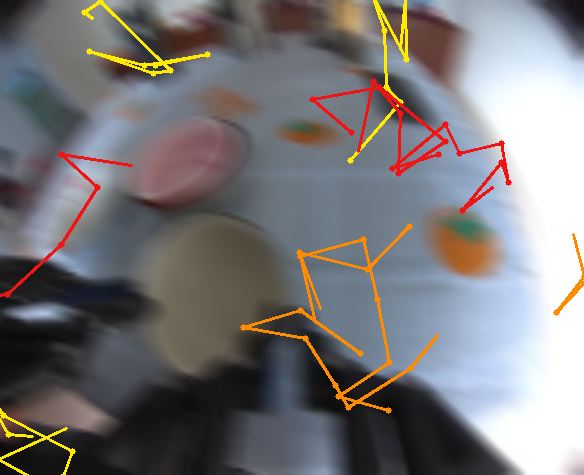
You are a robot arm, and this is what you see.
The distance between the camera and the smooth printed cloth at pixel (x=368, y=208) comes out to 23.1 centimeters.
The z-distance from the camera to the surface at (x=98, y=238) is 23.6 centimeters.
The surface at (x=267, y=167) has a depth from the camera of 27.0 centimeters.
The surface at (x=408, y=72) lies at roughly 37.8 centimeters from the camera.
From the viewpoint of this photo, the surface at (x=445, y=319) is 17.2 centimeters away.
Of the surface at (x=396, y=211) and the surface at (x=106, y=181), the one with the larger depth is the surface at (x=106, y=181).
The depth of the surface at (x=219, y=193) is 20.0 centimeters.
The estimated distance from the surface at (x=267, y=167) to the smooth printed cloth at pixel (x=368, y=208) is 12.4 centimeters.
